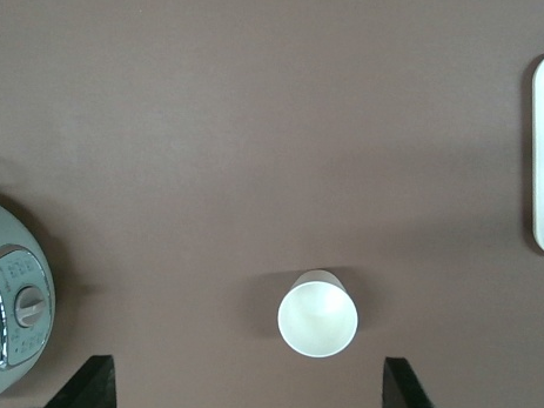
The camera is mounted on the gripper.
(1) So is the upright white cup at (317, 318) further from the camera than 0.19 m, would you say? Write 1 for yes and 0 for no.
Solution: 1
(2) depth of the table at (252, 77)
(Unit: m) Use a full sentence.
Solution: The z-distance from the camera to the table at (252, 77) is 0.496 m.
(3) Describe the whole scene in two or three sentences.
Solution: The camera looks down on a mostly bare, greyish-brown surface with a white cup standing on it. At the left edge is part of a rounded, pale object with a knob and printed markings, and at the right edge is a sliver of something white. Two dark gripper fingers poke in from the bottom of the view.
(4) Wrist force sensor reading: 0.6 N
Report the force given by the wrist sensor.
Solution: The wrist sensor reads 0.6 N.
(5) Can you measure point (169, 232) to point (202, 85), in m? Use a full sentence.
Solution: The direct distance between point (169, 232) and point (202, 85) works out to 0.169 m.
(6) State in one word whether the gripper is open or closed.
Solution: Open
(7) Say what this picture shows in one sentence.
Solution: A top-down view shows a white cup on a plain greyish-brown surface, with a pale appliance-like object with a dial at the left edge and part of a white object at the right edge.
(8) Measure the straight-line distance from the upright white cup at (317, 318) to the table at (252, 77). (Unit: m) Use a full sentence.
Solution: The estimated distance from the table at (252, 77) to the upright white cup at (317, 318) is 0.266 m.
